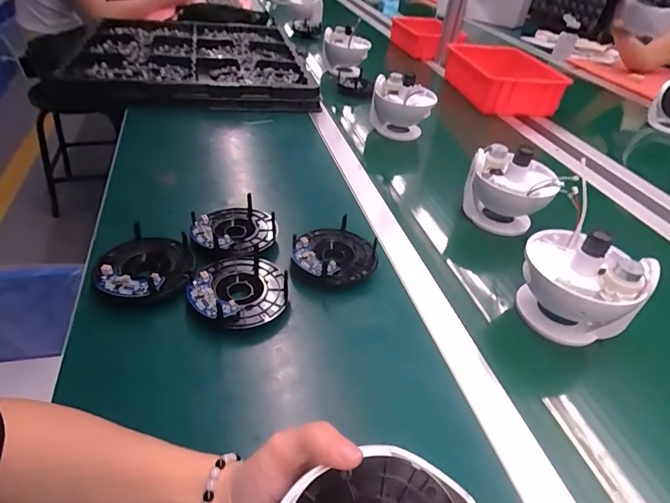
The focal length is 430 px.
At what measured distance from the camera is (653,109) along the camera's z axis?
41.44 inches

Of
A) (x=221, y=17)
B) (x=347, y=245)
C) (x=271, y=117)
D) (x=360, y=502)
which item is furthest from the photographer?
(x=221, y=17)

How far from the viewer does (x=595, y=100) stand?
140.8cm

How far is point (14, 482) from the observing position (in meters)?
0.263

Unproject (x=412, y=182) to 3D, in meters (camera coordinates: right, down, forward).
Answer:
(0.274, -0.243, 1.518)

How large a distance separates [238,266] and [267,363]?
12.5 centimetres

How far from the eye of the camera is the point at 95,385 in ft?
1.298

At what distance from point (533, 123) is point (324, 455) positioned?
3.309ft

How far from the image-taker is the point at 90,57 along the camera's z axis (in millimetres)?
925

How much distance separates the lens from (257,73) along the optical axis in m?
0.950

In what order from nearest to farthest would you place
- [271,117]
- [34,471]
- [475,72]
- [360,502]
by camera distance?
[360,502]
[34,471]
[271,117]
[475,72]

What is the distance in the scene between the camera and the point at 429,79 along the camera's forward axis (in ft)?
4.406

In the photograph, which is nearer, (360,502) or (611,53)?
(360,502)

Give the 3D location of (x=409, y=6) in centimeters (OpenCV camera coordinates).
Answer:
(43.3, -142.1, 250.2)

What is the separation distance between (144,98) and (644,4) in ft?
4.226

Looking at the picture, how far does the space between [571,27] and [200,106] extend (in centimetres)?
126.2

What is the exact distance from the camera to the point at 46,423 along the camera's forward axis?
0.918 ft

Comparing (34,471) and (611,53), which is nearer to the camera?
(34,471)

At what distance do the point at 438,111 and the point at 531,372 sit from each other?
94.5 centimetres

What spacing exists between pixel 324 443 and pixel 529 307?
0.371 metres

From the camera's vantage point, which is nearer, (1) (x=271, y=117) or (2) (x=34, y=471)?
(2) (x=34, y=471)

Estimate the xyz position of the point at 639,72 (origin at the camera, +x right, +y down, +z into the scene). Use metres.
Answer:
(0.924, -0.543, 1.308)

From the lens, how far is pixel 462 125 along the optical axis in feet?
4.239
